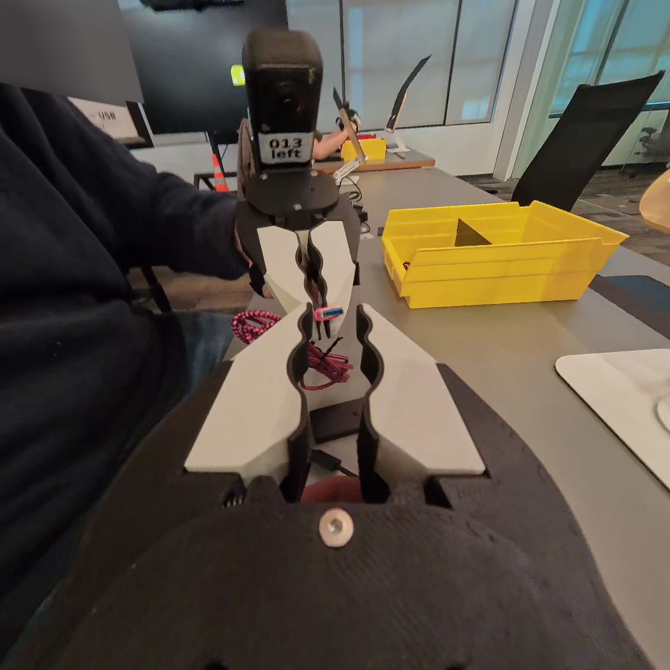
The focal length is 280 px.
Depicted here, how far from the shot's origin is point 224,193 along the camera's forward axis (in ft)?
1.111

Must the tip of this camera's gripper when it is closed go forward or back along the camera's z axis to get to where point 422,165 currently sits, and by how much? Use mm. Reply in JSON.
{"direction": "forward", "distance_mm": 1555}

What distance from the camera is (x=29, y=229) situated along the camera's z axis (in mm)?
220

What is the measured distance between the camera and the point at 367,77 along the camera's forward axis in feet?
13.166

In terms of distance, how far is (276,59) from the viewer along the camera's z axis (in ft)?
0.495

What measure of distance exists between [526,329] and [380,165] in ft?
5.412

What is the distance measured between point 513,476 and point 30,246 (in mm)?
333

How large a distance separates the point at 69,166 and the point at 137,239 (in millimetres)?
90

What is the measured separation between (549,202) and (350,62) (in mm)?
4385

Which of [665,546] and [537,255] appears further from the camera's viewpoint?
[537,255]

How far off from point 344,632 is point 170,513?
1.49 inches

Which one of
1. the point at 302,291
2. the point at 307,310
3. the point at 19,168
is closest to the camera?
the point at 307,310

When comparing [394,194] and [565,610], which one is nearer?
[565,610]

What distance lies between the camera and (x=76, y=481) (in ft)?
0.739

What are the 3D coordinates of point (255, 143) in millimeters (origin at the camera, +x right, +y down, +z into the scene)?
(-57, -138, 203)

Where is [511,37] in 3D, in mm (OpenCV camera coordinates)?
(2357, -3971, 3756)

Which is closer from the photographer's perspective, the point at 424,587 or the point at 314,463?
the point at 424,587

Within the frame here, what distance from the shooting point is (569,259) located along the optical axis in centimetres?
38.9

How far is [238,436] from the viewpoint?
0.228 feet

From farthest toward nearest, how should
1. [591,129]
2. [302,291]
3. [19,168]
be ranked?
[591,129] → [19,168] → [302,291]

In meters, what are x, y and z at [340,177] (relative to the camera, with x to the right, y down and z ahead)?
(0.029, -0.803, 1.433)

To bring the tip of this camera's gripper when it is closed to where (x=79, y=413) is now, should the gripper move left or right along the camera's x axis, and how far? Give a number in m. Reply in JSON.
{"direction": "left", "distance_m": 0.208}

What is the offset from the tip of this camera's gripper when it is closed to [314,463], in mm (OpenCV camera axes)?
(-18, 130, 99)

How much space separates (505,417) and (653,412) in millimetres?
137

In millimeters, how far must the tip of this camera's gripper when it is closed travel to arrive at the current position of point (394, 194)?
1184

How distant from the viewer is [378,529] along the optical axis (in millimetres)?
49

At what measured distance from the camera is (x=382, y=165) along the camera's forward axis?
66.51 inches
